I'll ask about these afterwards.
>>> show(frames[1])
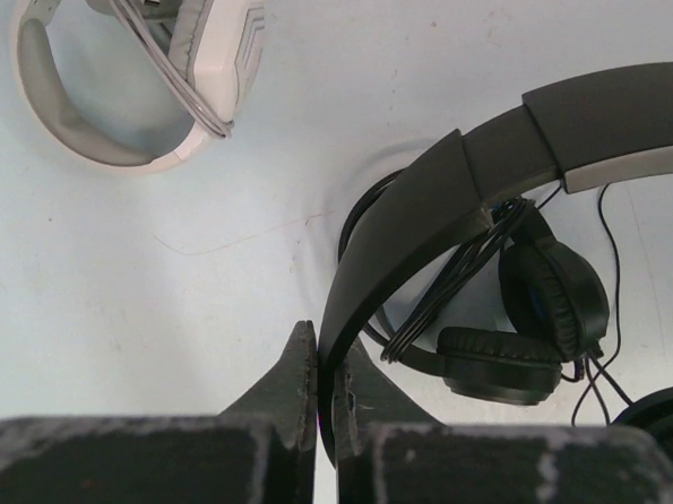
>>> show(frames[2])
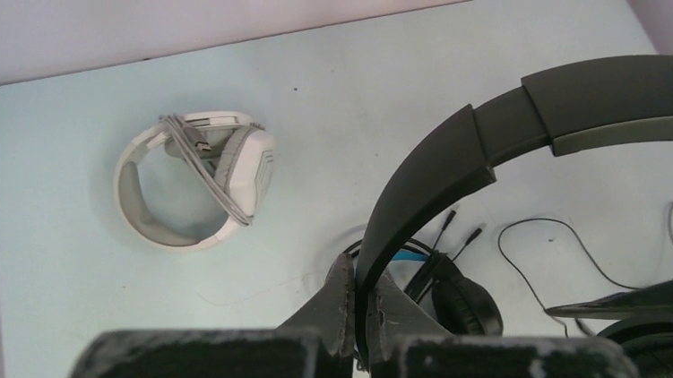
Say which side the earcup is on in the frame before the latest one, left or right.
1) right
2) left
1
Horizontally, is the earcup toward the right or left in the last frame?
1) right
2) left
1
